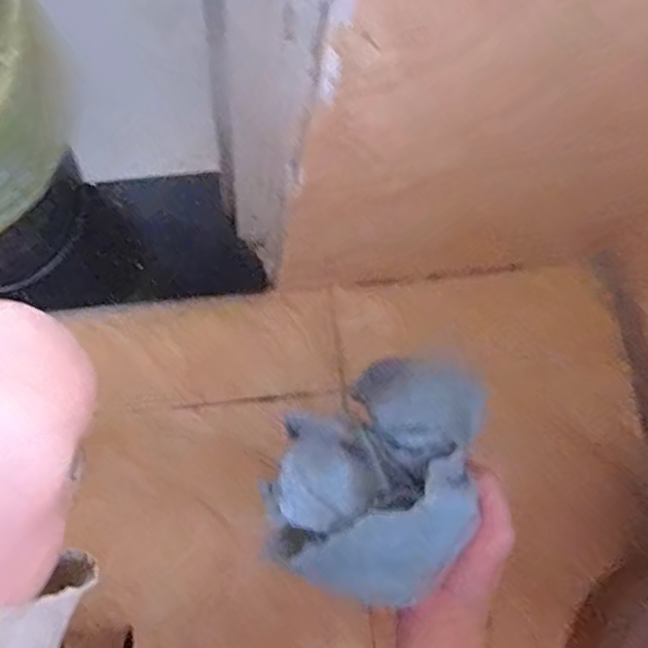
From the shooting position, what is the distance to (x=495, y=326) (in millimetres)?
691

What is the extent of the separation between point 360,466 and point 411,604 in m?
0.10

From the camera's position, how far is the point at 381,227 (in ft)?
1.61

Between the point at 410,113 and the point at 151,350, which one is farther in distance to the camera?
the point at 151,350

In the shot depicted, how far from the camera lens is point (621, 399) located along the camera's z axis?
2.106 feet

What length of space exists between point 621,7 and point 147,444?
19.93 inches

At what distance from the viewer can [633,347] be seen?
0.64m

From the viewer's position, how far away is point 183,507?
585 millimetres

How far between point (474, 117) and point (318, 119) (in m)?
0.09

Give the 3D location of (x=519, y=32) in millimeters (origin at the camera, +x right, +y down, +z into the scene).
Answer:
(79, -121, 267)

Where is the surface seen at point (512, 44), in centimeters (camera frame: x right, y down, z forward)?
(7.8, -11.9, 27.5)

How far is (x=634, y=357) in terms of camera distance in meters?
0.64

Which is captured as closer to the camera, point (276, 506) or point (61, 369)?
point (61, 369)

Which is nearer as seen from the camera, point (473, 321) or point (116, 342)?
point (116, 342)

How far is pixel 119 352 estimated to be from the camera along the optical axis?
59.3cm

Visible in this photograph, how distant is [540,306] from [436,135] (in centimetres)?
37.7

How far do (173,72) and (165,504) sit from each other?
2.545 feet

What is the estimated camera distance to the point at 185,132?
1074 mm

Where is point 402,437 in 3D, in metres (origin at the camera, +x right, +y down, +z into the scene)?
(0.043, 0.066, 0.358)

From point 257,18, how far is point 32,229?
382 millimetres

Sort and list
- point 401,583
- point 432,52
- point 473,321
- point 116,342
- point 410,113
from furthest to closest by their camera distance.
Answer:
1. point 473,321
2. point 116,342
3. point 401,583
4. point 410,113
5. point 432,52

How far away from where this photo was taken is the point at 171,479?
588 millimetres

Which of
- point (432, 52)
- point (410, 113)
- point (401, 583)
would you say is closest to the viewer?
point (432, 52)
